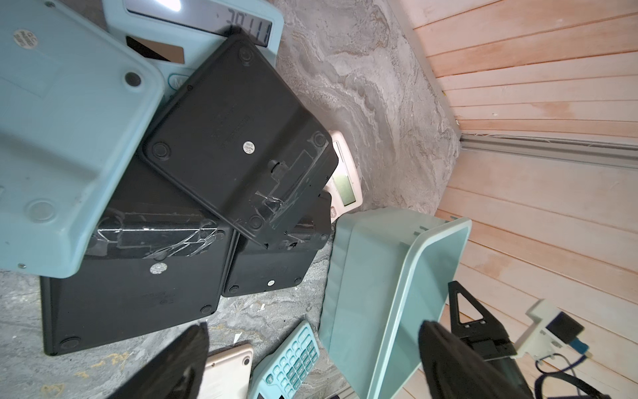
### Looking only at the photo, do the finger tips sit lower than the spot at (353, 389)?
No.

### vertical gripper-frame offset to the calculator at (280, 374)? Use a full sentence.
In the eye-in-hand camera, the up/down gap between the gripper's aim and the calculator at (280, 374) is 29.6 cm down.

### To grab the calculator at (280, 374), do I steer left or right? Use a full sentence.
The calculator at (280, 374) lies to the gripper's left.

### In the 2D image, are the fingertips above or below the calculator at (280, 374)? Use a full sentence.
In the 2D image, the fingertips are above the calculator at (280, 374).

